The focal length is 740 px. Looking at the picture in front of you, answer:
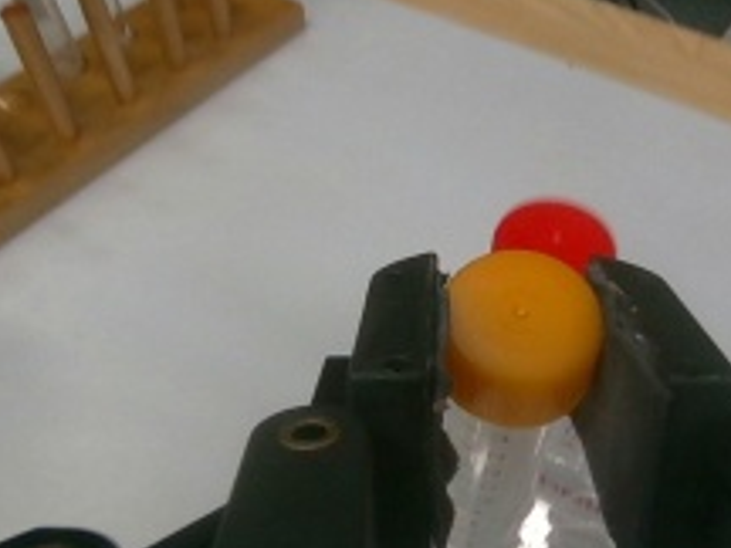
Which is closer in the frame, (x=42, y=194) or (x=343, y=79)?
(x=42, y=194)

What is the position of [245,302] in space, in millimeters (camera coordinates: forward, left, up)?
(274, 43, -11)

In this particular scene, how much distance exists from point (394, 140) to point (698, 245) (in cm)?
13.6

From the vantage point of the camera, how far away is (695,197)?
0.970 feet

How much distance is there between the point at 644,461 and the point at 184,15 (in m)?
0.342

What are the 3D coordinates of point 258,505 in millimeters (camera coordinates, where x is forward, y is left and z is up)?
(62, 9, -19)

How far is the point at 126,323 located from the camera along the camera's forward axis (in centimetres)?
27.2

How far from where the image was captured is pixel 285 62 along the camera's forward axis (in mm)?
367

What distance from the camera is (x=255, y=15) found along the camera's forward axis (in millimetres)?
365

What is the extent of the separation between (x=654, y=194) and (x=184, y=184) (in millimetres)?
197

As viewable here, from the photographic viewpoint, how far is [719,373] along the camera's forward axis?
0.069m

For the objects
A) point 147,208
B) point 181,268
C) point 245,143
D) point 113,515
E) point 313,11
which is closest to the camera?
point 113,515

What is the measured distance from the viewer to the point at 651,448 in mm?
72

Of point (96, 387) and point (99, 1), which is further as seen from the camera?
point (99, 1)

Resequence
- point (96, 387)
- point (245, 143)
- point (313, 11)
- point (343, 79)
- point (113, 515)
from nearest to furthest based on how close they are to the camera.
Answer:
point (113, 515), point (96, 387), point (245, 143), point (343, 79), point (313, 11)

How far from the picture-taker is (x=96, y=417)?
248 mm

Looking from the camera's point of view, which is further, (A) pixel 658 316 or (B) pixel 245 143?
(B) pixel 245 143

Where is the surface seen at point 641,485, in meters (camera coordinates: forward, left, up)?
(0.075, -0.029, -0.022)

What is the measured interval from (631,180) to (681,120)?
0.051 meters

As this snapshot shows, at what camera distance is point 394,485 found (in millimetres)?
75

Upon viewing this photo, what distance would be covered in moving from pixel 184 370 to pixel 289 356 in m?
0.035

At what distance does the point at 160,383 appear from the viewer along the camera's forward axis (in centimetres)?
25.5
